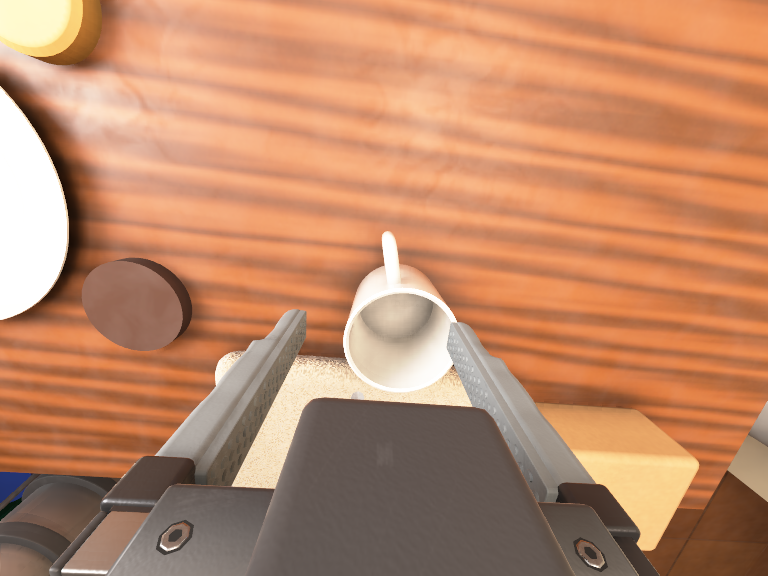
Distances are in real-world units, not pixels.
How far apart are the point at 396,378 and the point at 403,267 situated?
10.2 cm

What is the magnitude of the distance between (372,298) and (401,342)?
0.362 ft

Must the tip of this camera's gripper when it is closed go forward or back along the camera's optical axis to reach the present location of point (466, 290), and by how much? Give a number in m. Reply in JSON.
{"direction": "forward", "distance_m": 0.142}

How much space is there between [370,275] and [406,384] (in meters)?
0.105

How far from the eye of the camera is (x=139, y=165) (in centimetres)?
26.7

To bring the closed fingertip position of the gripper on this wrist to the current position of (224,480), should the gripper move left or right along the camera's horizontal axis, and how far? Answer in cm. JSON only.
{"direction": "left", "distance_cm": 3.8}

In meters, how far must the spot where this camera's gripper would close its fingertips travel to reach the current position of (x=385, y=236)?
0.087

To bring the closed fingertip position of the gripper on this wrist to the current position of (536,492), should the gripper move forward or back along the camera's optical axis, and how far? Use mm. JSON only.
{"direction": "back", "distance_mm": 92}

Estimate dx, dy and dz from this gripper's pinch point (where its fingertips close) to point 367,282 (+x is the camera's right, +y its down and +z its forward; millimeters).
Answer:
(-12, -29, 97)

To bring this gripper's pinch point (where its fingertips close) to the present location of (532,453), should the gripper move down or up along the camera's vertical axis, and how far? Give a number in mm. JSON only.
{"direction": "down", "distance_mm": 22}

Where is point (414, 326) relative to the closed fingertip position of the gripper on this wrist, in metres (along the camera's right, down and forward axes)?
(0.036, 0.018, 0.147)

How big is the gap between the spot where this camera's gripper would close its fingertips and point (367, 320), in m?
0.145

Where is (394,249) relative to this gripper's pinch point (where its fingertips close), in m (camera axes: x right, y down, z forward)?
(0.011, -0.052, 0.051)

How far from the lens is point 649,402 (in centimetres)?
35.6

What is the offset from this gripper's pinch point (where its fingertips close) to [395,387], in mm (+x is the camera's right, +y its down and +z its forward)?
(13, 58, 72)

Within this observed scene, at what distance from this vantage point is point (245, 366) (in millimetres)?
106

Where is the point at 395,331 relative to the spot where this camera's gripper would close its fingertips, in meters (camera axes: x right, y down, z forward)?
(0.016, 0.023, 0.148)

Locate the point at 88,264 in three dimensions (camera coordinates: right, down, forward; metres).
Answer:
(-0.296, -0.024, 0.294)

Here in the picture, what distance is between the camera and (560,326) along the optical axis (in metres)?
0.323

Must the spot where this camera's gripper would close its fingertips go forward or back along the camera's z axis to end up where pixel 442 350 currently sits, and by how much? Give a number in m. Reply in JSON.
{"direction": "forward", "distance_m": 0.083}
